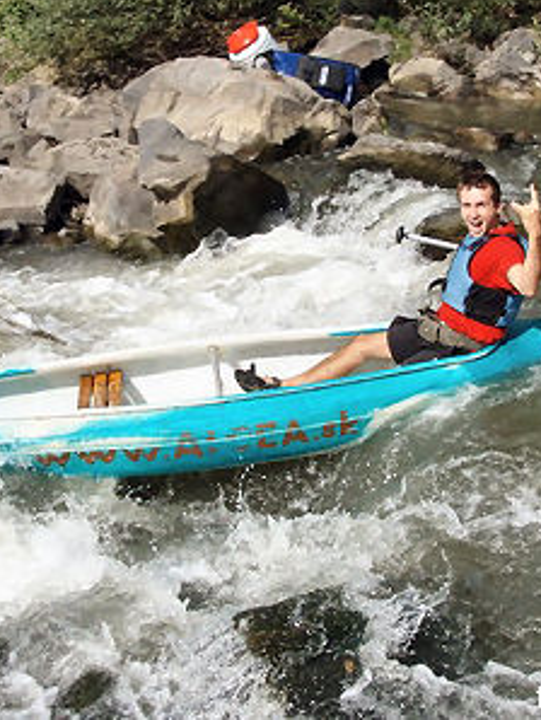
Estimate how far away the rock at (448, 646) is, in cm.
397.5
